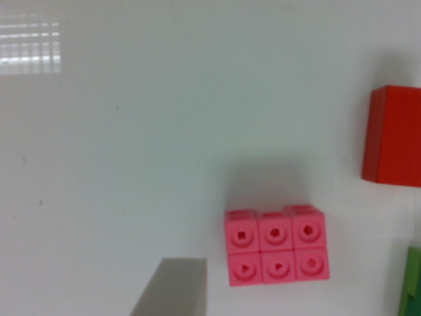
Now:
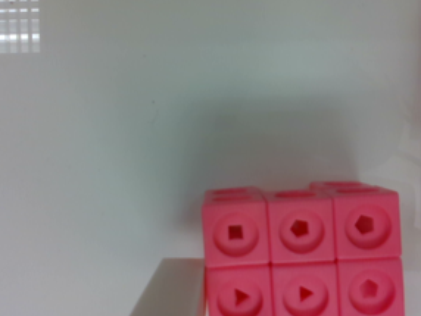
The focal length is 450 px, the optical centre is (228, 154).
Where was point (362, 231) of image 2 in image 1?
[307, 233]
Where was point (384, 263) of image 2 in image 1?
[318, 250]
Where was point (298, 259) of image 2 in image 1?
[274, 248]
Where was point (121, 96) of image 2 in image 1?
[175, 158]
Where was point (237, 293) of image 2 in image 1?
[243, 266]
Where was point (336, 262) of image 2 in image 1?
[293, 249]
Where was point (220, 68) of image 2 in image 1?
[231, 141]
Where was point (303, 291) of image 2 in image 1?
[277, 265]
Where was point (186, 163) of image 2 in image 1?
[212, 196]
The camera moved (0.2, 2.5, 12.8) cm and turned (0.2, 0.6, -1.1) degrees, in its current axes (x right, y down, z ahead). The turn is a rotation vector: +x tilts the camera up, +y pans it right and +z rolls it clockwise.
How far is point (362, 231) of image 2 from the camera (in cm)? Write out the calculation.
In image 1: (307, 233)
Lens distortion: small
Corrected for the turn = (307, 233) rotated by (-0.2, -0.6, 1.1) degrees = (301, 236)
Shift in x = 301 - 362 = -61 px
Pixels from centre = 301 - 228 = 73 px
Depth = (focal length * move right - pixels from centre * move ahead) / shift = (450 * 0.2 - 73 * 12.8) / (-61) = (90 - 934.4) / (-61) = -844.4 / (-61) = 13.8 cm
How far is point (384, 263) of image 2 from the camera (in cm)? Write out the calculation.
In image 1: (318, 250)
Lens distortion: small
Corrected for the turn = (318, 250) rotated by (-0.2, -0.6, 1.1) degrees = (311, 253)
Shift in x = 311 - 384 = -73 px
Pixels from centre = 311 - 228 = 83 px
Depth = (focal length * move right - pixels from centre * move ahead) / shift = (450 * 0.2 - 83 * 12.8) / (-73) = (90 - 1062.4) / (-73) = -972.4 / (-73) = 13.3 cm
